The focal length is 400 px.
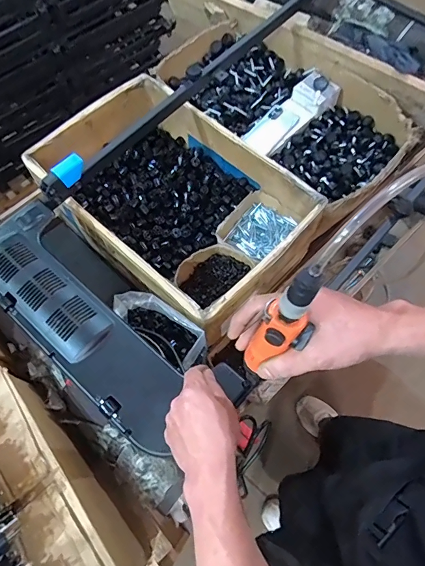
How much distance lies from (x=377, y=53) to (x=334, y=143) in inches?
8.66

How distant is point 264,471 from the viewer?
1.37 meters

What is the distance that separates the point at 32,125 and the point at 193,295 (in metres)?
1.64

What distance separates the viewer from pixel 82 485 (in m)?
0.53

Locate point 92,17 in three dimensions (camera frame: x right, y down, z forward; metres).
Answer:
(-0.595, -1.306, 2.038)

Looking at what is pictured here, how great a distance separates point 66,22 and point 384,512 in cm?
174.1

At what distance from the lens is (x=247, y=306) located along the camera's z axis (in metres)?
0.42

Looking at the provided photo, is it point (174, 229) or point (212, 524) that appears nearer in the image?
point (212, 524)

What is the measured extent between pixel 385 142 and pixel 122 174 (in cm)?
62.9

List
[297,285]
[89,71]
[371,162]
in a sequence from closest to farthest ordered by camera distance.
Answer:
1. [297,285]
2. [371,162]
3. [89,71]

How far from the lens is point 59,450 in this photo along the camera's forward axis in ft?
1.75

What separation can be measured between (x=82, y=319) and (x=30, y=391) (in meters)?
0.14

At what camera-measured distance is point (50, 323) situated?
599mm

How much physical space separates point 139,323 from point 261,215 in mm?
393

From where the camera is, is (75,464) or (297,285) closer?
(297,285)

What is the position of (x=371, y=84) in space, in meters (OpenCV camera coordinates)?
(0.378, -0.471, 0.986)

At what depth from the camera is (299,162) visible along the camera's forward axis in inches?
38.24

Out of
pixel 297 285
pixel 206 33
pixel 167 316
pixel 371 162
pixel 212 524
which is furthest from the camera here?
pixel 206 33

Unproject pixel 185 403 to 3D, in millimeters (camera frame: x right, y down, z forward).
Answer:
(-33, 145, 469)

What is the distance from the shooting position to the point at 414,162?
1088 millimetres

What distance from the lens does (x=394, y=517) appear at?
401 mm

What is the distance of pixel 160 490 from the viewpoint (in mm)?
538

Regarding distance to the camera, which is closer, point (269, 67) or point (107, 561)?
point (107, 561)
